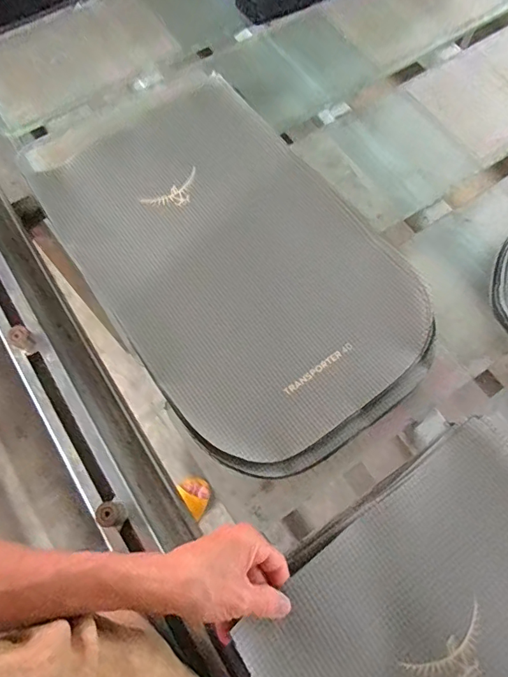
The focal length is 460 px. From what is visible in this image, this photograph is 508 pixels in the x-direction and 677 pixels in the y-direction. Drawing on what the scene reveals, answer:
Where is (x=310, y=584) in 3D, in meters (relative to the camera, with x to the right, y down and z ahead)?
(0.051, 0.223, 0.409)

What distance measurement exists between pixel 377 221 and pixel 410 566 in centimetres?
42.9

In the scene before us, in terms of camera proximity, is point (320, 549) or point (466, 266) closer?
point (320, 549)

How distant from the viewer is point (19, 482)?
1.225 m

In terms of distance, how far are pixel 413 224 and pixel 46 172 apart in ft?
1.673

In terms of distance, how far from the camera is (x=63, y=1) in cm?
78.7

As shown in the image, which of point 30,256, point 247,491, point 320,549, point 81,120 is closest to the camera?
point 320,549

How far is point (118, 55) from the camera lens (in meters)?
0.732

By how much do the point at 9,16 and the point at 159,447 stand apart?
95.7 centimetres

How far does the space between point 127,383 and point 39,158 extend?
72.0 centimetres

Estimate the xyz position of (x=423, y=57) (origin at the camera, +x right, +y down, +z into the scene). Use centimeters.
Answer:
(27.2, -45.2, 74.4)

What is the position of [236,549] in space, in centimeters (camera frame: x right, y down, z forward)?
(-1.4, 17.4, 37.3)

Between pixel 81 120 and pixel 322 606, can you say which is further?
pixel 81 120

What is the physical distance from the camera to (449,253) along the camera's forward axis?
61.3 centimetres

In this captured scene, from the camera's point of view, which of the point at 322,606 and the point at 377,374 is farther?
the point at 377,374

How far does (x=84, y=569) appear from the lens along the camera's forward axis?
1.106 feet

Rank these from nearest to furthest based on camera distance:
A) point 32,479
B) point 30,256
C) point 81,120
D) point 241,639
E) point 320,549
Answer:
point 241,639 < point 320,549 < point 30,256 < point 81,120 < point 32,479

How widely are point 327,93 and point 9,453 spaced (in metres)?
1.165

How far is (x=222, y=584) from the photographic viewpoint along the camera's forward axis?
1.161 ft

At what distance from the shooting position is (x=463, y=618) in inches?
16.16

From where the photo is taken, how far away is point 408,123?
27.67 inches

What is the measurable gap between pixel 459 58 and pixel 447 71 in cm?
3.9

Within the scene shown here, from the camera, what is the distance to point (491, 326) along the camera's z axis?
0.578 m
